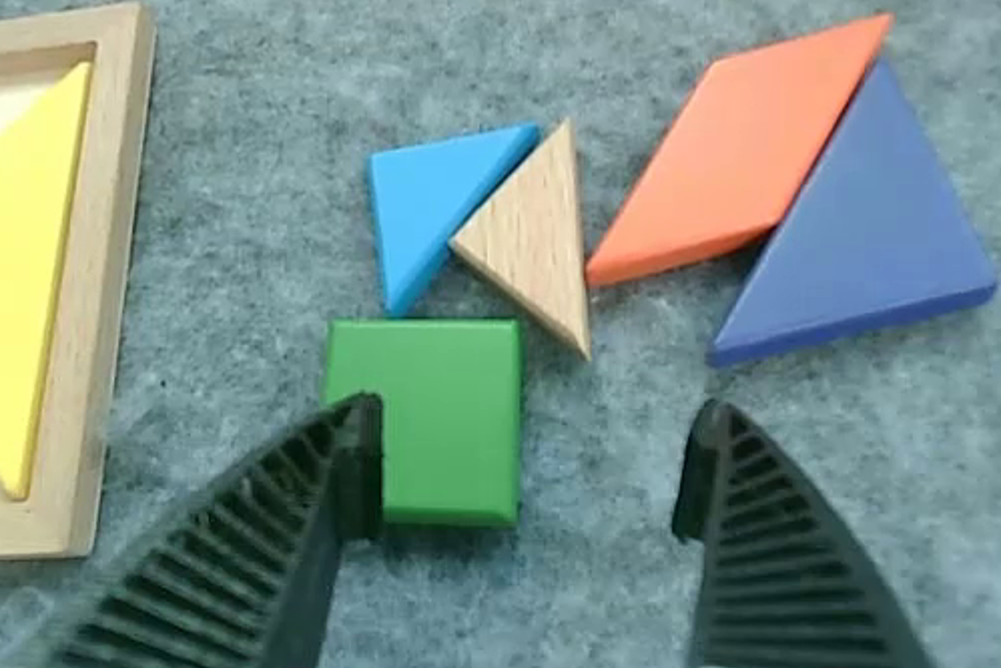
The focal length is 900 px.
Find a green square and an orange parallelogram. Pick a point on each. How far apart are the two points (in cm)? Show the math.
Green square: pixel (444, 378), depth ≈ 15.6 cm
Orange parallelogram: pixel (729, 167), depth ≈ 16.0 cm
Gap in the image plane ≈ 6.2 cm
Depth gap = 16.0 - 15.6 = 0.4 cm
Straight-line distance = √(gap in the image plane² + depth gap²) = √(6.2² + 0.4²) = 6.2 cm
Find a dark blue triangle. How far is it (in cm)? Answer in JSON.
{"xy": [871, 249], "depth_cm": 14.8}
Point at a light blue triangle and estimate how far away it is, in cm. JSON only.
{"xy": [426, 187], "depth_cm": 17.2}
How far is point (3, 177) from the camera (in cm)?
19.2
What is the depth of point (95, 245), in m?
0.182
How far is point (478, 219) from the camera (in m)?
0.167
